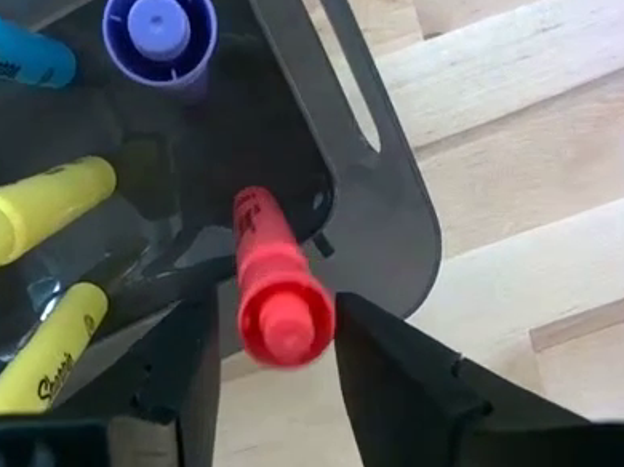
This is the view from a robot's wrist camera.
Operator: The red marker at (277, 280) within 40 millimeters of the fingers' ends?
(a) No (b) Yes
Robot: b
